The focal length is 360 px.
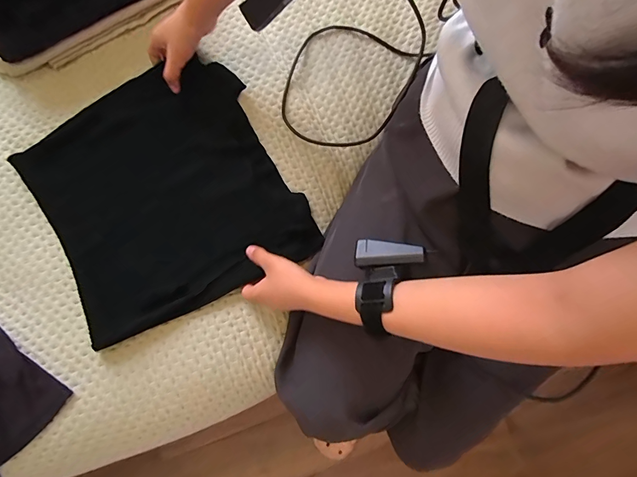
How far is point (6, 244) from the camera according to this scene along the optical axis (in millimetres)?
464

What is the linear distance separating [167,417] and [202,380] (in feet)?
0.194

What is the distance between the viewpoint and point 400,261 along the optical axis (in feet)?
1.178

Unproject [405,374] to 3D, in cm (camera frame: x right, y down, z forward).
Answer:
(10.2, 16.1, 43.3)

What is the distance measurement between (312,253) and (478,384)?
27.4 centimetres

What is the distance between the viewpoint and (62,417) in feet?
1.389

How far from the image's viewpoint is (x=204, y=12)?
17.33 inches

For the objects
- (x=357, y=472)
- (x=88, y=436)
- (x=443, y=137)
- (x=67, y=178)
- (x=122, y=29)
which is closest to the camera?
(x=443, y=137)

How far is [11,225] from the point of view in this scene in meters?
0.471

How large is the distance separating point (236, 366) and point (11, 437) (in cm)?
26.6

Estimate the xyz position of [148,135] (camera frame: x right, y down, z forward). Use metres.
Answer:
(-0.237, -0.144, 0.499)

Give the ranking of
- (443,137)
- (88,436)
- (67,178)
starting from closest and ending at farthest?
(443,137)
(88,436)
(67,178)

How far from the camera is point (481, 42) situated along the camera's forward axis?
26.4cm

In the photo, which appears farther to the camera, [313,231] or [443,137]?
[313,231]

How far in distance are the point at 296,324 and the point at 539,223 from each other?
0.286m

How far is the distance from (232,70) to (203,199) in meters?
0.203

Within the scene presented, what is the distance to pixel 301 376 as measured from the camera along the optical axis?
421 millimetres

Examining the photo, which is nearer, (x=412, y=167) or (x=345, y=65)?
(x=412, y=167)

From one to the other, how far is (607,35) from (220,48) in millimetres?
503

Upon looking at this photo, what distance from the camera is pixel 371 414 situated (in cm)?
41.6

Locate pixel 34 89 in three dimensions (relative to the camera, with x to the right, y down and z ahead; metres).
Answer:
(-0.409, -0.215, 0.510)

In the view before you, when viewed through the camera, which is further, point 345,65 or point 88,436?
point 345,65

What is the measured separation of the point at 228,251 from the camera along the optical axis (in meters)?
0.473
